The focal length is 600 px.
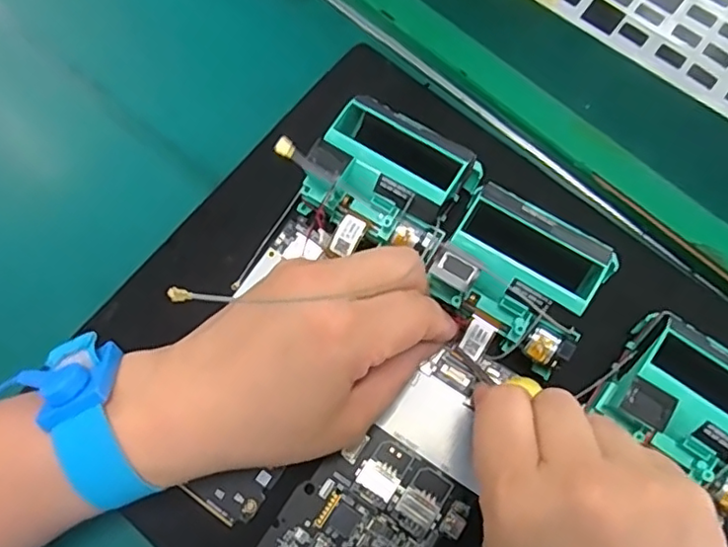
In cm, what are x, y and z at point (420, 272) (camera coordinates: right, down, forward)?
(2.3, -0.1, 24.1)

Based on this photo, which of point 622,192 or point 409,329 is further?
point 622,192

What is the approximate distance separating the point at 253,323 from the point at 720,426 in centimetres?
18.2

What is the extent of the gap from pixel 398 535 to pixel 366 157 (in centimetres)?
16.1

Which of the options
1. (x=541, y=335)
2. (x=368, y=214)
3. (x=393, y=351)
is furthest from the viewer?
(x=368, y=214)

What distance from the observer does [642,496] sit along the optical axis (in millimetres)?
179

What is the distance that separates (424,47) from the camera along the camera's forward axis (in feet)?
0.98

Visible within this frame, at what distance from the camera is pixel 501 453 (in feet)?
0.65

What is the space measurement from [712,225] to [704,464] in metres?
0.11

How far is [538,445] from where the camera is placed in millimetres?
201

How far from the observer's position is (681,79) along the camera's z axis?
295 mm

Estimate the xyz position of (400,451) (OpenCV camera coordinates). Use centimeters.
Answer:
(1.6, 7.8, 26.1)

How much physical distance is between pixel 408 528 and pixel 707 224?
19.3cm

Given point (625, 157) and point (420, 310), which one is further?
point (625, 157)

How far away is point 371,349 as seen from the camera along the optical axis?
8.29 inches

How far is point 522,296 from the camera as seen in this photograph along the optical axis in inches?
9.66

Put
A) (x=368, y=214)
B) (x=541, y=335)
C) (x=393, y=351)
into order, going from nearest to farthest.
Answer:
(x=393, y=351)
(x=541, y=335)
(x=368, y=214)

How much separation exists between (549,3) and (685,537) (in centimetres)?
25.1

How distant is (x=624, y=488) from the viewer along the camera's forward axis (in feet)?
0.58

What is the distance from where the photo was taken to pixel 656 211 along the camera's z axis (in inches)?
11.03

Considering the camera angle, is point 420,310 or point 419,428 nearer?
point 420,310

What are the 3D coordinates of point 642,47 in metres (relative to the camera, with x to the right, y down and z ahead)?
(0.140, -0.113, 0.300)

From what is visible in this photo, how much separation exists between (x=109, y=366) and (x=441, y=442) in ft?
0.46
